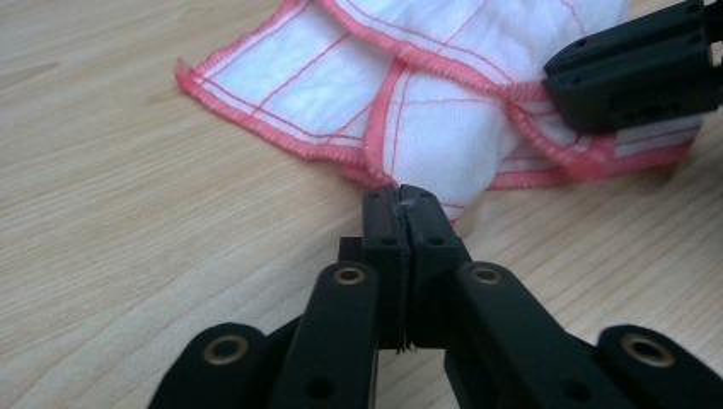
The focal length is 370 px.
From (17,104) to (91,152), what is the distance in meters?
0.055

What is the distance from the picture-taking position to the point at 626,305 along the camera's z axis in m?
0.117

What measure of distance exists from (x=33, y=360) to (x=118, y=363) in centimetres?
2.8

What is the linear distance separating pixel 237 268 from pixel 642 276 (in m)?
0.136

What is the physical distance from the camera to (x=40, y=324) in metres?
0.121

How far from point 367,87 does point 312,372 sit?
0.465 feet

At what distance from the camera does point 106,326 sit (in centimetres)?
12.0

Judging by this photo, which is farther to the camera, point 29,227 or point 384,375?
point 29,227

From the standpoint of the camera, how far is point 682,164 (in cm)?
14.3

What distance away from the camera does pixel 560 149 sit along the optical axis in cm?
12.5

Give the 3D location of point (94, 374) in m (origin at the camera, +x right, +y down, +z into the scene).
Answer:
(-0.082, 0.052, 0.113)

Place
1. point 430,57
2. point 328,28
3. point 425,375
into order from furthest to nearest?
point 328,28 → point 430,57 → point 425,375

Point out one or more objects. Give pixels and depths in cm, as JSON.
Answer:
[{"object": "cloth", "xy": [427, 128], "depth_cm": 12.1}]

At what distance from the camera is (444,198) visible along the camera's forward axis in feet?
0.376

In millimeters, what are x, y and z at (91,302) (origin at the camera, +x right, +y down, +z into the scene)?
(-92, 33, 125)

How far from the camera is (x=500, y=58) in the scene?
125mm

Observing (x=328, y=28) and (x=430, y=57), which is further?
(x=328, y=28)

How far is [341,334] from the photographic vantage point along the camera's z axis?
55 mm
